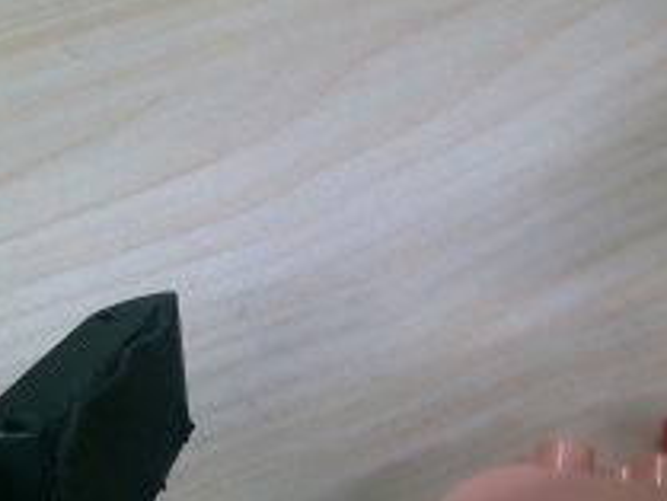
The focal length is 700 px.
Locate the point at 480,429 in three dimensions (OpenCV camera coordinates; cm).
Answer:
(3.0, 3.6, 13.6)

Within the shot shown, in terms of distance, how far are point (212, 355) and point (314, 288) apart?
1.01 inches

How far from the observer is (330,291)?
0.15 metres

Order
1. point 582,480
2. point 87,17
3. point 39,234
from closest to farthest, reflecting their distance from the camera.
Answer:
point 582,480 < point 39,234 < point 87,17

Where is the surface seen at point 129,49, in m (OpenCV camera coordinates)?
(-0.050, -0.049, 0.178)

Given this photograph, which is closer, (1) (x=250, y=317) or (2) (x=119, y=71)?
(1) (x=250, y=317)

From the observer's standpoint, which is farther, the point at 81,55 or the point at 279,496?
the point at 81,55

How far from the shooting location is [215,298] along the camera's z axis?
5.92 inches

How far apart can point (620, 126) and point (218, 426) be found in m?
0.11

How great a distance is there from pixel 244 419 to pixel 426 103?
8.5 cm

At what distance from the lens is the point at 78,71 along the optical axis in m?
0.18

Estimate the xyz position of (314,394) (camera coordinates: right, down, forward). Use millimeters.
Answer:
(-4, 29, 141)

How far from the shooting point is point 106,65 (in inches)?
6.96

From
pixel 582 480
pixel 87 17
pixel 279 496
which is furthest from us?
pixel 87 17

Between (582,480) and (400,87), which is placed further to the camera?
(400,87)

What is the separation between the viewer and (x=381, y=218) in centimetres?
15.6

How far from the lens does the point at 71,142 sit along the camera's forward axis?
16.8 cm

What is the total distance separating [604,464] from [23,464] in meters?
0.11

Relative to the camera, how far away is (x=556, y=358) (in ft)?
0.46

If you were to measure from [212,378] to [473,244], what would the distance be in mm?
63

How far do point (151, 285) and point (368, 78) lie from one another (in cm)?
7.1

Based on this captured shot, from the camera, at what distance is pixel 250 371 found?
0.471 ft

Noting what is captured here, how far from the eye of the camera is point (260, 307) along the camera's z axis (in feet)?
0.49
